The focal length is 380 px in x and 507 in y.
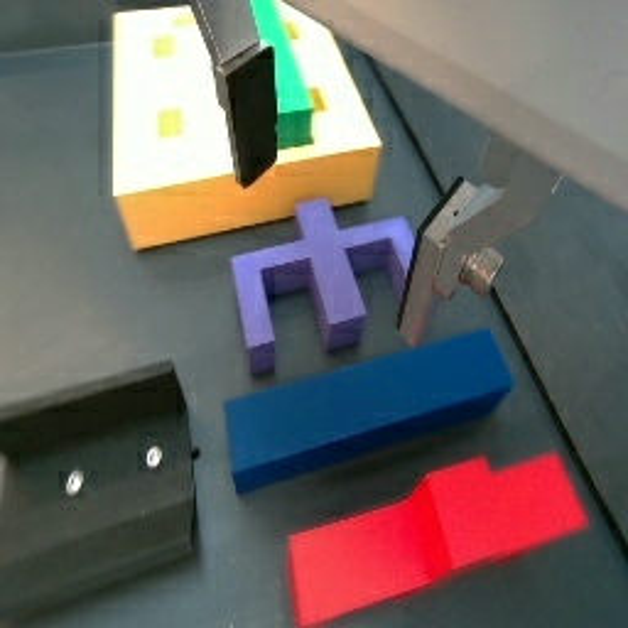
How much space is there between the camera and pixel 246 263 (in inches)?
12.22

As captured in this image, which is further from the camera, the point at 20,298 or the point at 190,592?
the point at 20,298

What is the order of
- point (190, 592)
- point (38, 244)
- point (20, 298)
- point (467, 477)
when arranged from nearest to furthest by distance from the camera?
point (467, 477) < point (190, 592) < point (20, 298) < point (38, 244)

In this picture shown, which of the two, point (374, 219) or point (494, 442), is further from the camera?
point (374, 219)

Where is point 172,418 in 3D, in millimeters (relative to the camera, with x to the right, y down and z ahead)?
(-97, 57, 275)

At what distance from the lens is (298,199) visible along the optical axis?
1.189 ft

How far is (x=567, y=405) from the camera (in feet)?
0.947

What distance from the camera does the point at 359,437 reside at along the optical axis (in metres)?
0.254

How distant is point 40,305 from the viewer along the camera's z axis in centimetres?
31.6

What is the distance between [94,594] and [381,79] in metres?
0.495

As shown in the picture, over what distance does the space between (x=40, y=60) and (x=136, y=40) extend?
0.165 meters

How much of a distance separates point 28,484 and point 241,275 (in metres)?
0.178

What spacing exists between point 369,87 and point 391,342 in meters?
0.284

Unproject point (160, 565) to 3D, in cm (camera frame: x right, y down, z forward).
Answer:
(-9.2, 11.9, 23.9)

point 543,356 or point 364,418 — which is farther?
point 543,356

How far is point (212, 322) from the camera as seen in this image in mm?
320

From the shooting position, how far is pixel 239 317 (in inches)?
12.75

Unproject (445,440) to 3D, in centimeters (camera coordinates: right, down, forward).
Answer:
(10.4, 7.2, 28.8)

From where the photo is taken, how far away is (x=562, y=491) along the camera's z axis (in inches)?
8.14

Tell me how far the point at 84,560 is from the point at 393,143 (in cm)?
40.4

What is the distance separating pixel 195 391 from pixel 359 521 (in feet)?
0.502

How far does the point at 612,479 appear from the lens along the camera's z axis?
26.4 cm

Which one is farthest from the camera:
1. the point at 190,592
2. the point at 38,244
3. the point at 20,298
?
the point at 38,244
